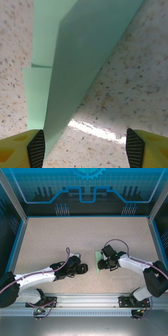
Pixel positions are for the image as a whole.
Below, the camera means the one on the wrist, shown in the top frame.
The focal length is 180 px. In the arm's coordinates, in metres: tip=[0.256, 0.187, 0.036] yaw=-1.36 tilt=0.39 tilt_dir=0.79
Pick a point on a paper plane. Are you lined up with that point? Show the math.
Paper plane: at (87, 44)
Where the gripper would land: (95, 116)
Offset right in the picture: about -0.005 m
Offset up in the picture: about 0.049 m
Picture right, in the arm's axes = (cos(yaw), sin(yaw)) = (cos(-1.36), sin(-1.36)) = (0.209, -0.978)
Picture up, in the arm's axes = (-sin(yaw), cos(yaw)) = (0.978, 0.209)
Move = offset right * picture right + offset up * picture up = -0.005 * (0.209, -0.978) + 0.049 * (0.978, 0.209) = (0.047, 0.015) m
Target = tip + move = (0.256, 0.187) + (0.047, 0.015) = (0.303, 0.202) m
Distance to move = sqrt(0.047^2 + 0.015^2) = 0.049 m
Lined up (within 0.02 m)? 0.049 >= 0.02, so no
